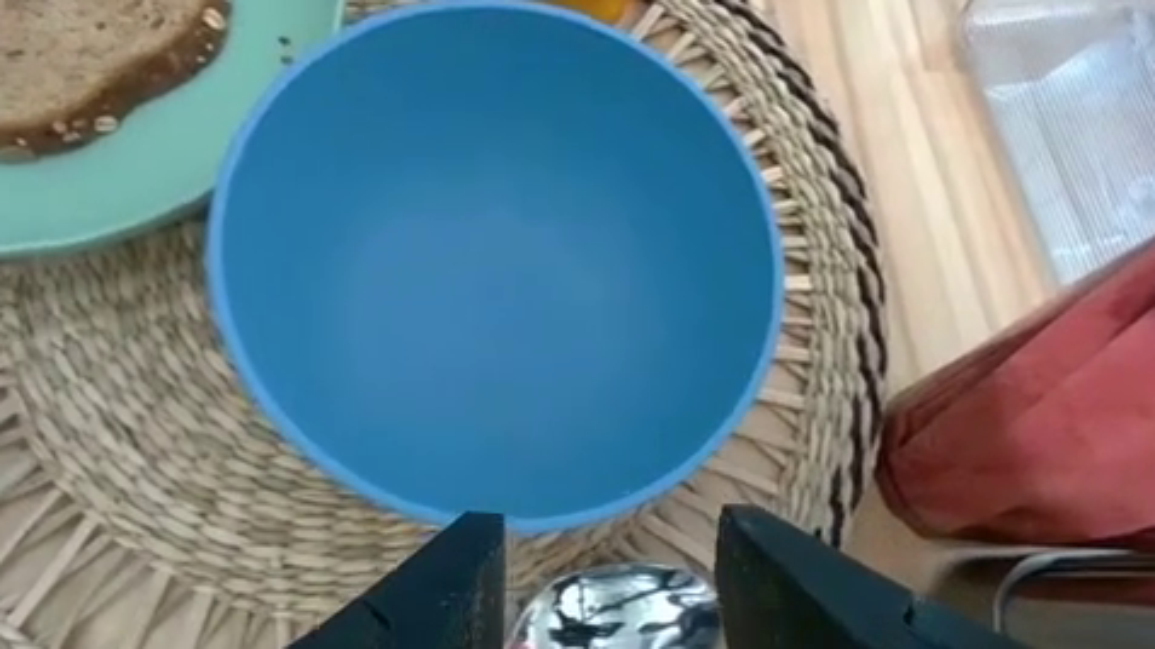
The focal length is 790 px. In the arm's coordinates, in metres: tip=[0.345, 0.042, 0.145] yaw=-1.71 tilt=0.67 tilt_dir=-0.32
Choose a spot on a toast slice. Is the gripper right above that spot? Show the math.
Toast slice: at (27, 39)
Going straight down, the gripper lands at: (511, 589)
Gap right in the picture ≈ -0.167 m
Gap up in the picture ≈ 0.174 m
Picture right, in the arm's axes = (cos(yaw), sin(yaw)) = (cos(-1.71), sin(-1.71)) = (-0.139, -0.990)
Picture up, in the arm's axes = (-sin(yaw), cos(yaw)) = (0.990, -0.139)
Move = gap right × picture right + gap up × picture up = -0.167 × (-0.139, -0.990) + 0.174 × (0.990, -0.139) = (0.195, 0.141) m
Target = tip + move = (0.345, 0.042) + (0.195, 0.141) = (0.540, 0.183) m
Distance to move = √(0.195² + 0.141²) = 0.241 m
Lined up (within 0.02 m)? 0.241 ≥ 0.02, so no
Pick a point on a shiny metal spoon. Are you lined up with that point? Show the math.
Shiny metal spoon: at (618, 630)
Going straight down, the gripper lands at: (511, 589)
Gap right in the picture ≈ 0.035 m
Gap up in the picture ≈ -0.012 m
Picture right, in the arm's axes = (cos(yaw), sin(yaw)) = (cos(-1.71), sin(-1.71)) = (-0.139, -0.990)
Picture up, in the arm's axes = (-sin(yaw), cos(yaw)) = (0.990, -0.139)
Move = gap right × picture right + gap up × picture up = 0.035 × (-0.139, -0.990) + (-0.012) × (0.990, -0.139) = (-0.017, -0.033) m
Target = tip + move = (0.345, 0.042) + (-0.017, -0.033) = (0.328, 0.009) m
Distance to move = √((-0.017)² + (-0.033)²) = 0.037 m
Lined up (within 0.02 m)? 0.037 ≥ 0.02, so no
